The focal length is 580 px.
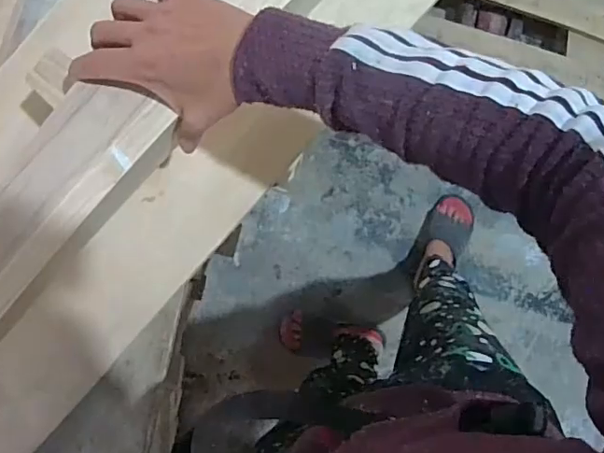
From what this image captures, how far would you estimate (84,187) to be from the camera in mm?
390

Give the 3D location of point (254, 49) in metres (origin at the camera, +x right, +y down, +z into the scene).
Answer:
(-0.029, -0.110, 0.347)

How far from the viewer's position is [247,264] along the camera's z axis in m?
1.35

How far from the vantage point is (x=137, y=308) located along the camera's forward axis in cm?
52.2

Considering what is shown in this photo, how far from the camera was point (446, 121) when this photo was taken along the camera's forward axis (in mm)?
301

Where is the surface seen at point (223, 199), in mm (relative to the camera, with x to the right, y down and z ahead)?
(-73, -25, 533)

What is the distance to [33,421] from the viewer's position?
1.716 ft

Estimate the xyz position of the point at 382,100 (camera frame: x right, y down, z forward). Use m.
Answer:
(0.046, -0.071, 0.318)

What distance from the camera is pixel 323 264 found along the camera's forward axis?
1.35 m

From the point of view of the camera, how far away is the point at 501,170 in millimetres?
292

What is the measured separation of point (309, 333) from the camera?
1304mm

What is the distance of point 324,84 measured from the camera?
327mm
